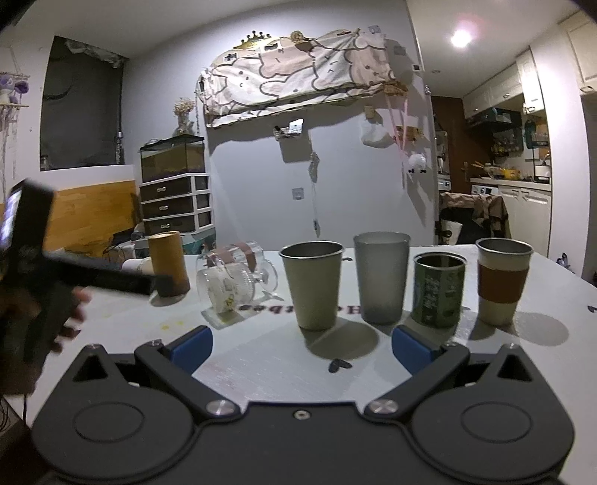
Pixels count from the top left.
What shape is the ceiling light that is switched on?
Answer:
Round
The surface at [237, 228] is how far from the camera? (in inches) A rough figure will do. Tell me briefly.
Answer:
Roughly 55 inches.
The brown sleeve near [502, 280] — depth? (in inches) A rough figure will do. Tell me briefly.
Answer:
Looks like 11 inches.
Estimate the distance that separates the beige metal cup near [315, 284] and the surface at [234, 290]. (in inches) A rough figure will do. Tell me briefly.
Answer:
Estimated: 5 inches.
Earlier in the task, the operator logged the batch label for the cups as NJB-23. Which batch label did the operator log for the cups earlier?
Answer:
The operator logged the batch label NJB-23.
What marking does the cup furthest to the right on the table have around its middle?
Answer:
It has a brown band around its middle.
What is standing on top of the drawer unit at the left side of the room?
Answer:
It is a glass tank with a dark frame that looks like an aquarium.
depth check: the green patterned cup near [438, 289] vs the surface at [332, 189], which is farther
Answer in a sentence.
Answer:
The surface at [332, 189] is the more distant one.
